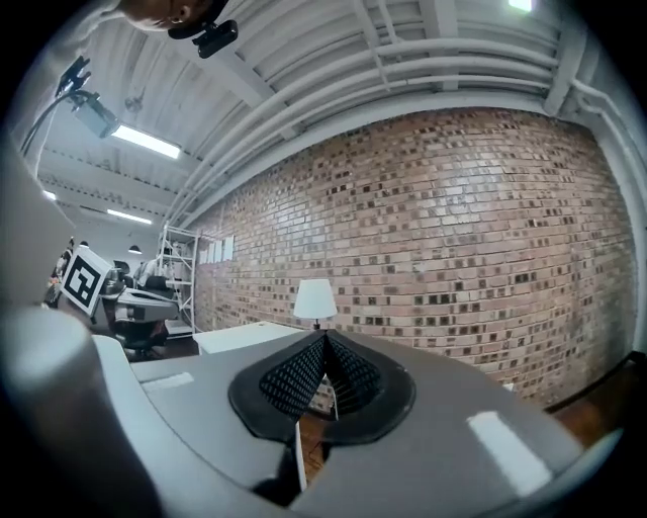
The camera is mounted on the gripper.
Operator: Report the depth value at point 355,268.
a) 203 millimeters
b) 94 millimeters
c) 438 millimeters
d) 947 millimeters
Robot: d
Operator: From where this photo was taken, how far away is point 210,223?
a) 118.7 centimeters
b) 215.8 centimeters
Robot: b
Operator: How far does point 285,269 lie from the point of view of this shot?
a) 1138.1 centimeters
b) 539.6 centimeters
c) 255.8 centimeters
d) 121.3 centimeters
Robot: d
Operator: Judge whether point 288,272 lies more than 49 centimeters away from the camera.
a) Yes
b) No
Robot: a
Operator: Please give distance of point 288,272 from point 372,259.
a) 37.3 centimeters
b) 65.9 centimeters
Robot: b
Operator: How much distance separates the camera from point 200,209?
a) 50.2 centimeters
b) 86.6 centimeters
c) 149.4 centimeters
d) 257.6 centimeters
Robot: d
